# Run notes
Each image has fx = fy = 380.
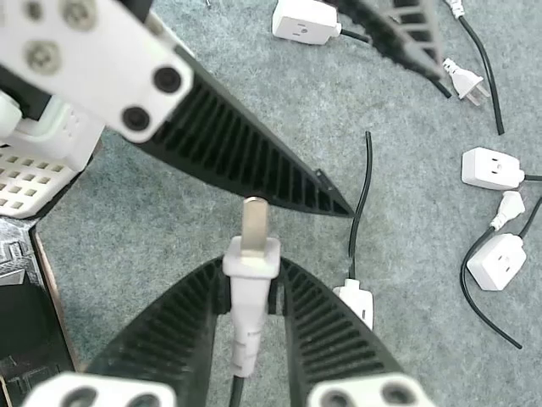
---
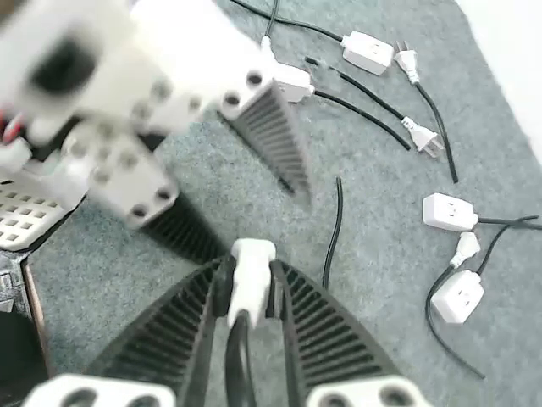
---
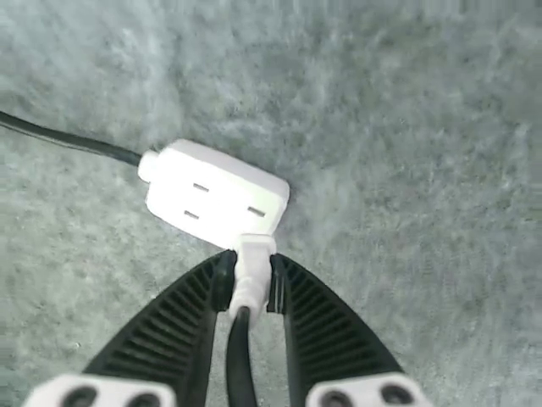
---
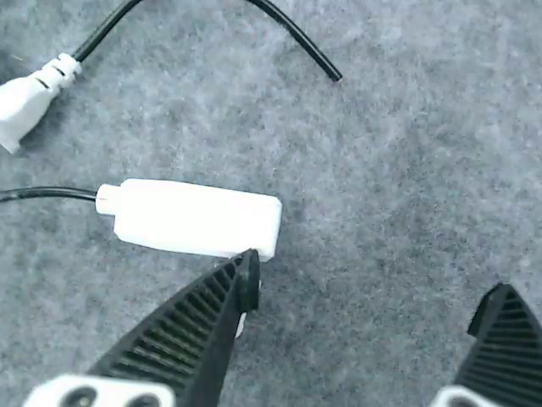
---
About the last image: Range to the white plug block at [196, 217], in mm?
The depth of the white plug block at [196, 217] is 131 mm.
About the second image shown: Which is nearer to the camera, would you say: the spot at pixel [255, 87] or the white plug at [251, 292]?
Checking the spot at pixel [255, 87] against the white plug at [251, 292], the one with less depth is the white plug at [251, 292].
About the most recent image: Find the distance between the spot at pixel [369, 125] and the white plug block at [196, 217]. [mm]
Measured point to point, the spot at pixel [369, 125] and the white plug block at [196, 217] are 81 mm apart.
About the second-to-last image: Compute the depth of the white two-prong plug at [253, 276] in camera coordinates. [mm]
From where the picture was taken, the white two-prong plug at [253, 276] is about 114 mm away.
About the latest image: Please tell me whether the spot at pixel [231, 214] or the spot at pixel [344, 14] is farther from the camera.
Of the spot at pixel [231, 214] and the spot at pixel [344, 14], the one sitting further away is the spot at pixel [344, 14].
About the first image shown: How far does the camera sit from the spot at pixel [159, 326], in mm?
In camera coordinates, the spot at pixel [159, 326] has a depth of 92 mm.
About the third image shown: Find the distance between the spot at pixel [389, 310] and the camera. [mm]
The estimated depth of the spot at pixel [389, 310] from the camera is 182 mm.
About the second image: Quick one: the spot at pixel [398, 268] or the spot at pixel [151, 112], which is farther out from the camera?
Comparing how far the spot at pixel [151, 112] and the spot at pixel [398, 268] are from the camera, the farther is the spot at pixel [398, 268].
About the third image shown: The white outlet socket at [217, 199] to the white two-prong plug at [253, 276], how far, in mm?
distance from the white outlet socket at [217, 199] to the white two-prong plug at [253, 276] is roughly 38 mm
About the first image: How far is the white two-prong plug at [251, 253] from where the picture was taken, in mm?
The estimated depth of the white two-prong plug at [251, 253] from the camera is 110 mm.
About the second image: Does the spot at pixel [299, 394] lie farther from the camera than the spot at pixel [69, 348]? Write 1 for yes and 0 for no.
0
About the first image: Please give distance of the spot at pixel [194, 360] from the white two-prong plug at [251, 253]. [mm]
The distance of the spot at pixel [194, 360] from the white two-prong plug at [251, 253] is about 34 mm.
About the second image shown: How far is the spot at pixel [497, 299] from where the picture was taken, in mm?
Looking through the camera, the spot at pixel [497, 299] is about 400 mm away.
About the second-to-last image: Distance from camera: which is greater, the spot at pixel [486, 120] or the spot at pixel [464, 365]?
Of the spot at pixel [486, 120] and the spot at pixel [464, 365], the one sitting further away is the spot at pixel [464, 365].
